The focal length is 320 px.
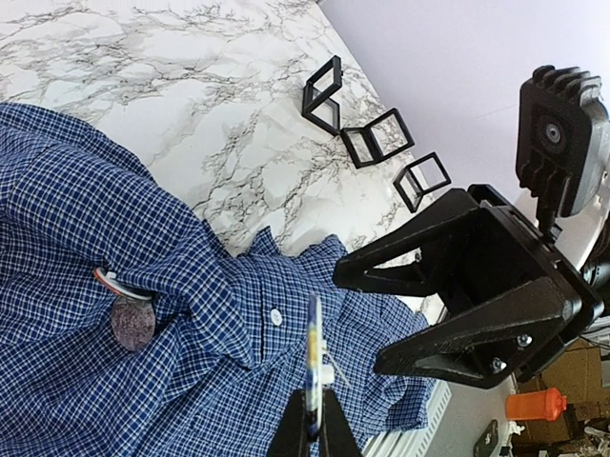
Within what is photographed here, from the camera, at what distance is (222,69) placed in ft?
1.200

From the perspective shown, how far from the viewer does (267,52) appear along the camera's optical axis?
1.431ft

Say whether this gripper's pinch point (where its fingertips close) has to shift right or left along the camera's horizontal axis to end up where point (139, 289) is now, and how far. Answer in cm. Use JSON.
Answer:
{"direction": "left", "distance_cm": 10.7}

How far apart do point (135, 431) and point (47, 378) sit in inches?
3.39

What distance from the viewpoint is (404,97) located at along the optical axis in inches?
25.58

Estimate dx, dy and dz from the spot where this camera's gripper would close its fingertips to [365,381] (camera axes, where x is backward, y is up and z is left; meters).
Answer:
(-0.267, -0.125, -0.065)

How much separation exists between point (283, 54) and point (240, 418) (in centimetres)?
50.3

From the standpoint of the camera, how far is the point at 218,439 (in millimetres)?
232

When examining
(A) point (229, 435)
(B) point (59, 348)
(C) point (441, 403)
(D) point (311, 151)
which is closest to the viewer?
(B) point (59, 348)

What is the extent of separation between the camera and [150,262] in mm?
179

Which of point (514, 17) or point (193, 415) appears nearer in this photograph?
point (193, 415)

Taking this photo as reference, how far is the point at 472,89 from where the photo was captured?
557 mm

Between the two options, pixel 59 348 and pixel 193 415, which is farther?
pixel 193 415

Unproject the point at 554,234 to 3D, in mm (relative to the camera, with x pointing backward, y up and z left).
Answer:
(-142, 0, -133)

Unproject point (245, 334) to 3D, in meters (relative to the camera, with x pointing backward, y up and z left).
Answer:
(-0.178, -0.058, 0.038)

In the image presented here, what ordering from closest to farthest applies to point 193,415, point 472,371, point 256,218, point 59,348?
point 472,371 < point 59,348 < point 193,415 < point 256,218

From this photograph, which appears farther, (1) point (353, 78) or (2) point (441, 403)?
(1) point (353, 78)

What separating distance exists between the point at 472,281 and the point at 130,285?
0.197 m

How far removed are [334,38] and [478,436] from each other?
3.031ft

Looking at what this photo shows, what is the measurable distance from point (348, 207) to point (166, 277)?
1.064 feet

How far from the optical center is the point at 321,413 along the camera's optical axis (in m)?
0.074

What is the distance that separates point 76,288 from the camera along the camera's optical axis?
0.563ft

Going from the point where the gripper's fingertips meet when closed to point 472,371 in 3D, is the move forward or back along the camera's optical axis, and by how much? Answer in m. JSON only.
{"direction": "forward", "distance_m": 0.036}

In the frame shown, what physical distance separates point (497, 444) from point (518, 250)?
2.530 ft

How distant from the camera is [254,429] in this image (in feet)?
0.834

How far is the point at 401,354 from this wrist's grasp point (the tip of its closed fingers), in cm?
3.6

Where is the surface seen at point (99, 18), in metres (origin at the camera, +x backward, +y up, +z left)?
(-0.259, 0.252, 0.247)
